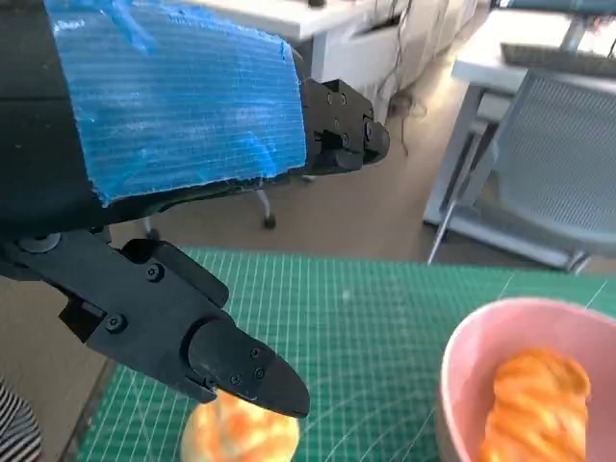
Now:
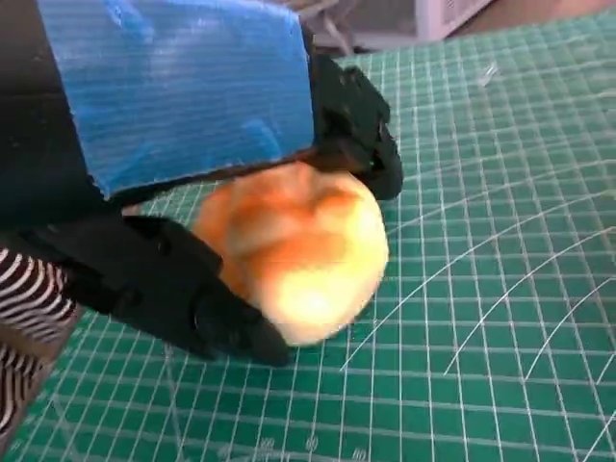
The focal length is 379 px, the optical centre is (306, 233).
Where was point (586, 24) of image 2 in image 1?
[398, 269]
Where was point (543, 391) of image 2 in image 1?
out of view
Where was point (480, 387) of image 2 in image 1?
out of view
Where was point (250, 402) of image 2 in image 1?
out of view
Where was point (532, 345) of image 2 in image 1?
out of view
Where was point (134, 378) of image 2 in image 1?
out of view
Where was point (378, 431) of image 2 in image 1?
out of view
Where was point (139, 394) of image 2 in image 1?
out of view
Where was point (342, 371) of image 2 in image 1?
out of view
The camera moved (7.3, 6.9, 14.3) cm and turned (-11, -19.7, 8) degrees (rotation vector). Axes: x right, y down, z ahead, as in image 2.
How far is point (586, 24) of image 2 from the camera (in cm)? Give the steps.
In image 1: (398, 269)
Lens distortion: small
Without the rotation = (398, 269) rotated by (11, 19.7, -8) degrees = (556, 170)
Disparity in y = 170 − 24 = 146 px
Pixels from centre = 170 − 233 = -63 px
Depth = (focal length × move down − pixels from centre × move ahead) / disparity = (379 × 6.9 − (-63) × 14.3) / 146 = (2615.1 − (-900.9)) / 146 = 3516 / 146 = 24.1 cm
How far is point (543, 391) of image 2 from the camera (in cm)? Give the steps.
In image 1: out of view, so can't triangulate
Depth ≈ 11.9 cm
